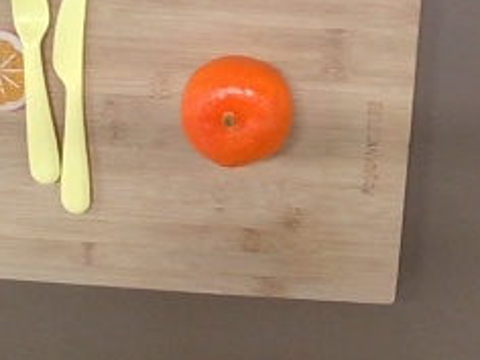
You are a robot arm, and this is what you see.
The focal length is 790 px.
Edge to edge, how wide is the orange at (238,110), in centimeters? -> 7.3 centimeters.
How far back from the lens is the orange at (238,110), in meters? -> 0.503 meters.
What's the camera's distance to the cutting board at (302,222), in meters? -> 0.580 meters.
